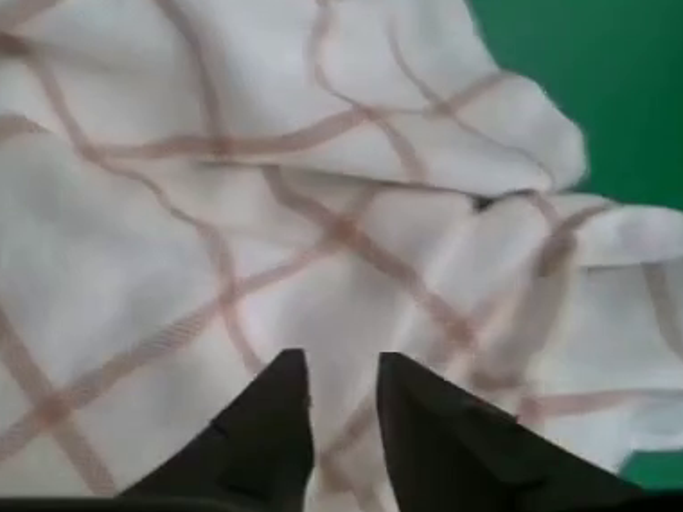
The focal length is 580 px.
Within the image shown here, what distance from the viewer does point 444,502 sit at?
0.077 metres

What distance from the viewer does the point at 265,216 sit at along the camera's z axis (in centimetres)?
19.9

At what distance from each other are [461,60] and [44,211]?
0.578 ft

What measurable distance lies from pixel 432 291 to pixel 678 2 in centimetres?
22.4

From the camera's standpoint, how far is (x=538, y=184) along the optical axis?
0.764 feet

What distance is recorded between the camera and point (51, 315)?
0.156 metres

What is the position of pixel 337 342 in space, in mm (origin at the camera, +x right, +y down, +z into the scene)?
(-2, 29, 195)

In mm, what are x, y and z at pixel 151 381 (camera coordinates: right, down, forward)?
(-54, 36, 160)

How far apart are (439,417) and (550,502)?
23 millimetres

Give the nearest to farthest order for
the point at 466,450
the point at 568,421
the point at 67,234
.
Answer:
the point at 466,450
the point at 67,234
the point at 568,421

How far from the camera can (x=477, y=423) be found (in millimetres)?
76

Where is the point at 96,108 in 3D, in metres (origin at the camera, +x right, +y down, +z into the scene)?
(-0.077, -0.046, 0.176)

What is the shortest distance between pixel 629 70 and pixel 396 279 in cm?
17.9

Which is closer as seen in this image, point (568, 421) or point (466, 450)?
point (466, 450)

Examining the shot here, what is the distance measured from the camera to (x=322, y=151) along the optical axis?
7.79 inches

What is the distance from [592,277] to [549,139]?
2.40 inches

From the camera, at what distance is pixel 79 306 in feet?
0.527

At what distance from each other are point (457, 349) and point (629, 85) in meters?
0.174

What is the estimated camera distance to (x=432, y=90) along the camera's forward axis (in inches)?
9.44

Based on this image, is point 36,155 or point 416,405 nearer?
point 416,405

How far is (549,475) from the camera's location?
0.207 ft

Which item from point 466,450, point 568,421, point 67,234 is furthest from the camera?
point 568,421

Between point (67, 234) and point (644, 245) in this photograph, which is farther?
point (644, 245)
